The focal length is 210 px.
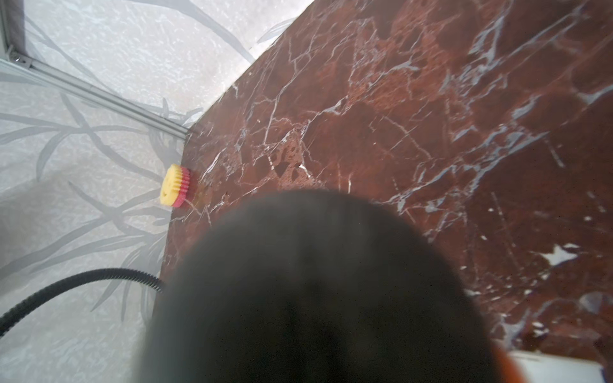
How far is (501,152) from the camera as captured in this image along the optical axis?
5.96 inches

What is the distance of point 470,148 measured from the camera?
165 mm

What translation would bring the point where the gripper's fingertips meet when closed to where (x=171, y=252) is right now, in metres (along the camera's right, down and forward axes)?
(-0.317, 0.089, 0.448)

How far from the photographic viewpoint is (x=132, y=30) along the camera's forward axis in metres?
0.46

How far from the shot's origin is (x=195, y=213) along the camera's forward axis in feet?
1.63

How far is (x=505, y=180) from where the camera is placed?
0.15m

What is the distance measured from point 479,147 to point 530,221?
0.06m

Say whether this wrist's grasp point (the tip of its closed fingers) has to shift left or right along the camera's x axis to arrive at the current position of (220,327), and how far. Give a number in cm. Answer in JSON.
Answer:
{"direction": "left", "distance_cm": 2.6}

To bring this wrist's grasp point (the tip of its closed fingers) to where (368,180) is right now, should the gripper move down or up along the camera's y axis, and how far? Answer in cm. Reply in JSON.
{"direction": "up", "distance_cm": 6.2}

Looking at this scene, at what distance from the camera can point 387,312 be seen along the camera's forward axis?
2.82 inches

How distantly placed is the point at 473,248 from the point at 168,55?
65.1 centimetres

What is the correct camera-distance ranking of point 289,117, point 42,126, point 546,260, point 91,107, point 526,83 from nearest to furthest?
point 546,260 < point 526,83 < point 289,117 < point 42,126 < point 91,107

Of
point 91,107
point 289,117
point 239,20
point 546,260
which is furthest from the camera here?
point 91,107

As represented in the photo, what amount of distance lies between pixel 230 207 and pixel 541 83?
0.39m

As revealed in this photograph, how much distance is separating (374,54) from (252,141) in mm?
236

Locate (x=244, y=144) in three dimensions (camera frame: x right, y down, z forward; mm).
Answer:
(-104, -86, 413)

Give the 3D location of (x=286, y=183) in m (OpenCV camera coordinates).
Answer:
(-0.016, -0.012, 0.302)

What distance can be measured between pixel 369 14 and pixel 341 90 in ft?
0.31

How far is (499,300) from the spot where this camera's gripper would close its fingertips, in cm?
13.4

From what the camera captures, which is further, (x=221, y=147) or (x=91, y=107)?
(x=91, y=107)

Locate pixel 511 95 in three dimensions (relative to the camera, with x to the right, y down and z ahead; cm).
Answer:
(15.4, -6.6, 15.5)

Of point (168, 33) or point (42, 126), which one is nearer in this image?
point (168, 33)

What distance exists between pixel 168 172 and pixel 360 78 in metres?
0.55

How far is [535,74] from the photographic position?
14.9 cm

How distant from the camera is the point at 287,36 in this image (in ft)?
1.30

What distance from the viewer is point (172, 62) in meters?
0.52
